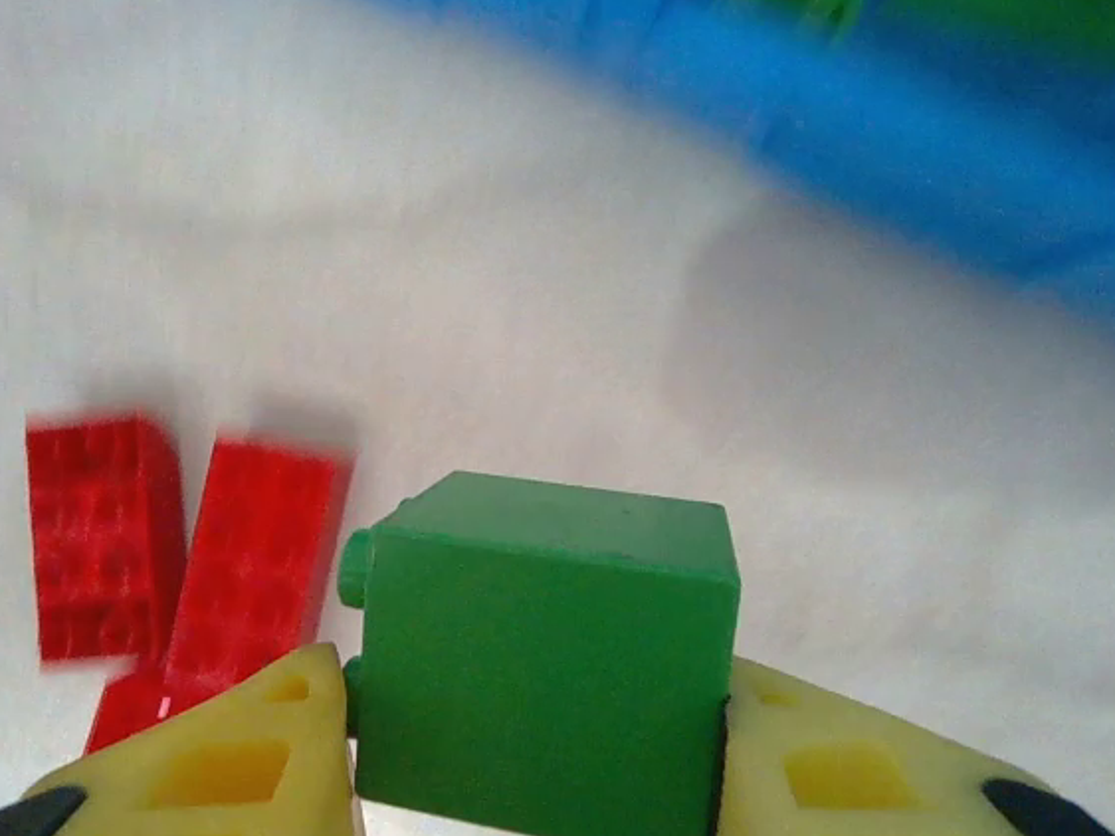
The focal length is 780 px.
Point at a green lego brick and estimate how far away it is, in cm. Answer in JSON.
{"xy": [541, 674], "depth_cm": 8.3}
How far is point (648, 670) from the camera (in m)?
0.081
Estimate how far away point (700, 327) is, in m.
0.208
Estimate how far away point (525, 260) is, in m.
0.212
